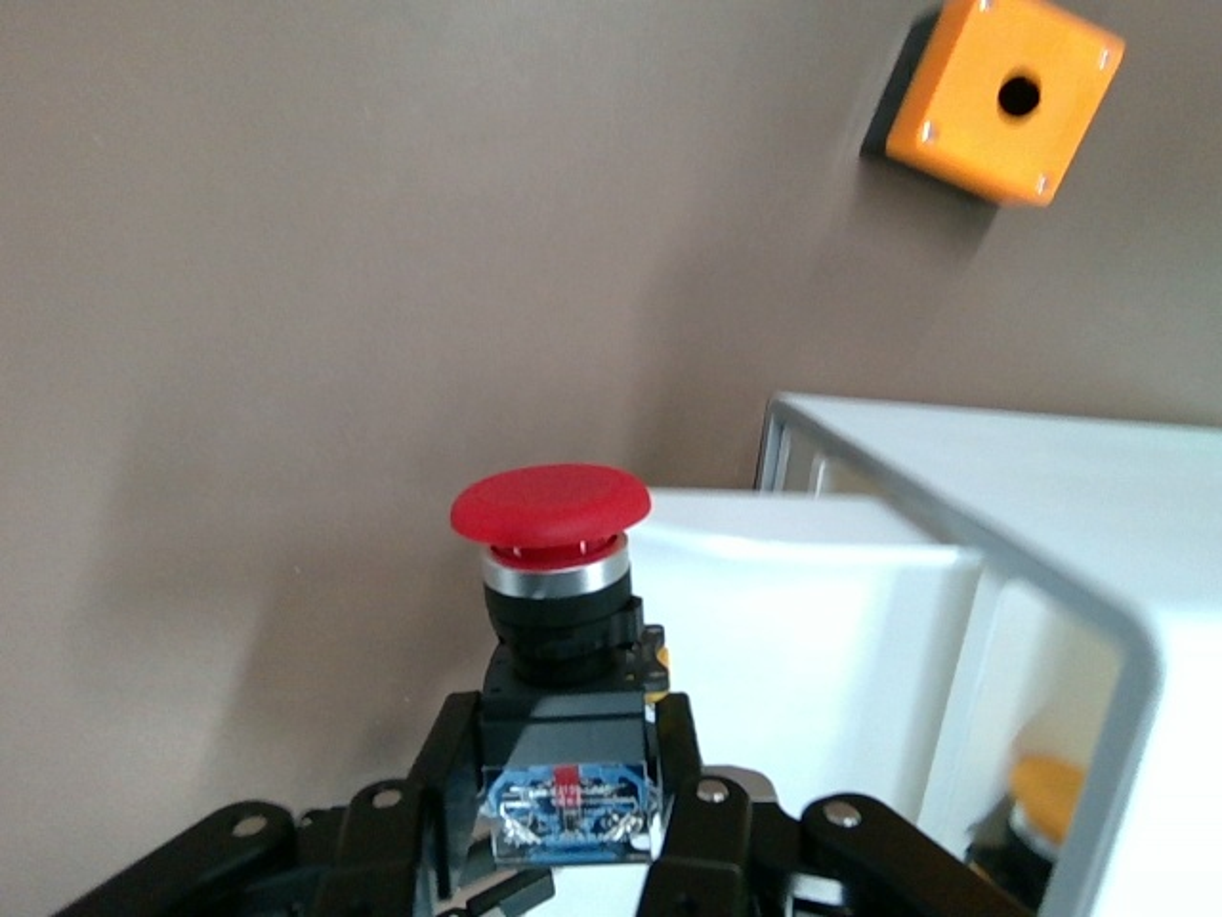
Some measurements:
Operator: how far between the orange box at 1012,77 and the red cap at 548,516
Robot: 33.3 cm
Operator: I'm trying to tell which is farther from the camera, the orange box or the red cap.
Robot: the orange box
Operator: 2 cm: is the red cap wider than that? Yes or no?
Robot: yes
